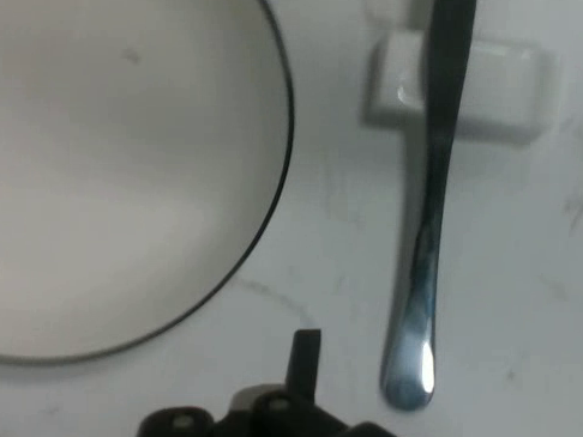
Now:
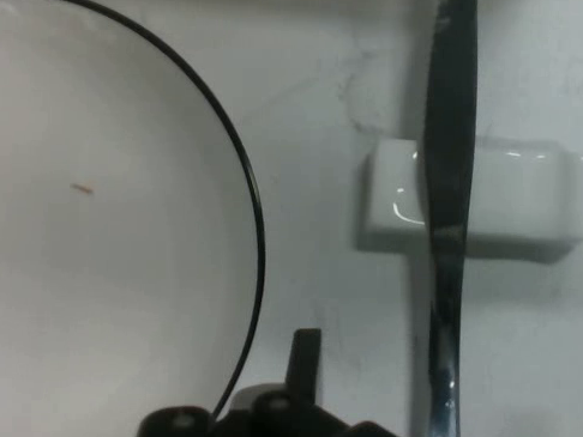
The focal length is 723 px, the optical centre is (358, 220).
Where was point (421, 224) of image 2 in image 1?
[420, 108]
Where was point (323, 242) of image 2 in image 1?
[335, 116]
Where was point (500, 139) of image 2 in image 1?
[490, 38]
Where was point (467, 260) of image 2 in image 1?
[455, 141]
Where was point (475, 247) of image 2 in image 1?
[462, 129]
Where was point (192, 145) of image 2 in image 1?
[227, 23]
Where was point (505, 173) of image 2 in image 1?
[494, 68]
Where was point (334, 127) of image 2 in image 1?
[350, 16]
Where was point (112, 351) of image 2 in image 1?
[156, 195]
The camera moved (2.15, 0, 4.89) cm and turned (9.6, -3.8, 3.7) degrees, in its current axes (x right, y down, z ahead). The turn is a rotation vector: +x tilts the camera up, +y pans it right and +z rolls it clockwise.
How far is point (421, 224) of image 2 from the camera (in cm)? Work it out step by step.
Same point in image 1: (420, 108)
Lens distortion: small
With the camera's turn undone = (420, 108) rotated by (-9.6, 3.8, -3.7) degrees = (464, 224)
Shift in x = 464 − 421 = 43 px
Pixels from centre = 464 − 358 = 106 px
Depth = (focal length × move right − pixels from centre × move ahead) / shift = (723 × 2.15 − 106 × 4.89) / 43 = (1554.45 − 518.34) / 43 = 1036.11 / 43 = 24.1 cm
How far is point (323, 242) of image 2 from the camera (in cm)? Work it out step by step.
Same point in image 1: (335, 116)
Lens distortion: small
With the camera's turn undone = (335, 116) rotated by (-9.6, 3.8, -3.7) degrees = (380, 238)
Shift in x = 380 − 323 = 57 px
Pixels from centre = 380 − 358 = 22 px
Depth = (focal length × move right − pixels from centre × move ahead) / shift = (723 × 2.15 − 22 × 4.89) / 57 = (1554.45 − 107.58) / 57 = 1446.87 / 57 = 25.4 cm
